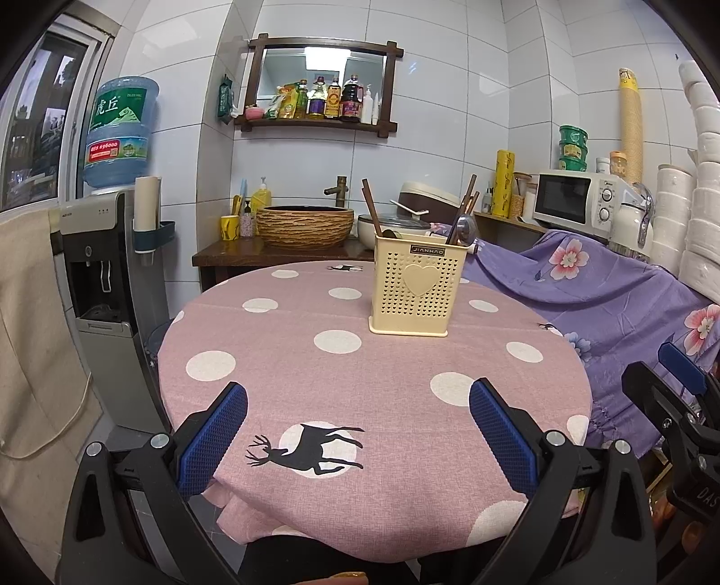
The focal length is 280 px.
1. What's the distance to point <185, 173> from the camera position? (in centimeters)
about 76.2 cm
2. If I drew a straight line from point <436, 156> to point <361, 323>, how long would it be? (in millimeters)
about 1178 mm
